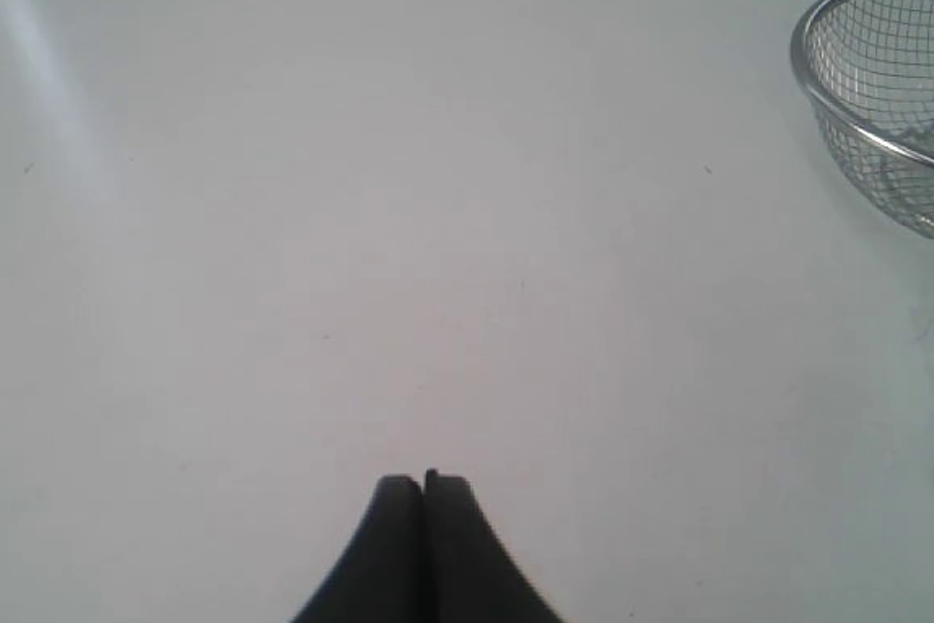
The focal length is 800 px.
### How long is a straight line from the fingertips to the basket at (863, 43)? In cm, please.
~39 centimetres

